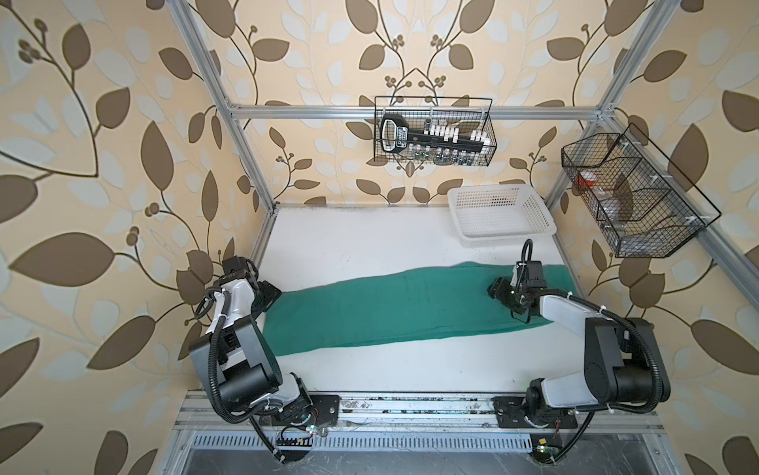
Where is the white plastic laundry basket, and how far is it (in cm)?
(483, 215), 119.5 cm
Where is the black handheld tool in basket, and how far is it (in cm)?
(396, 134), 86.0 cm
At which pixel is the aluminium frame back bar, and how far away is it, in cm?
(238, 112), 92.8 cm
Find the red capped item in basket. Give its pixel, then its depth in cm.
(585, 177), 89.0 cm
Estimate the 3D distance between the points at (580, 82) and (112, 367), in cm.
137.2
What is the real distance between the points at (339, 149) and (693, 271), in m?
1.03
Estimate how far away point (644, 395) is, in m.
0.44
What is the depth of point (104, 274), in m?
0.56
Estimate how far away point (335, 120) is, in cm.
97.8
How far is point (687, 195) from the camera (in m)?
0.68
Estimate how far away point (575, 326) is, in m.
0.55
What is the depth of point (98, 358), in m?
0.54
